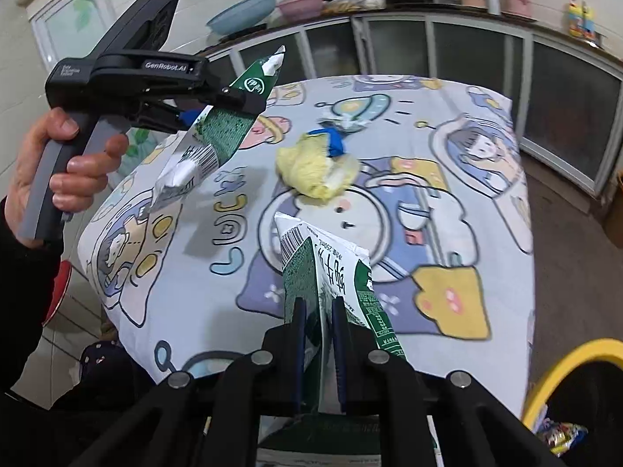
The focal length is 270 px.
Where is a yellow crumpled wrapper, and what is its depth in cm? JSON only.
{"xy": [314, 168], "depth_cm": 33.4}
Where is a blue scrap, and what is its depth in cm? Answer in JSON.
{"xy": [333, 140], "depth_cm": 35.3}
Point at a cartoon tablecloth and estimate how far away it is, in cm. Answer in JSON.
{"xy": [406, 197], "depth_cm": 31.6}
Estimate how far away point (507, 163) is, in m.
0.33
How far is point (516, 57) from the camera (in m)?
0.72
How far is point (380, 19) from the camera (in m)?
1.26
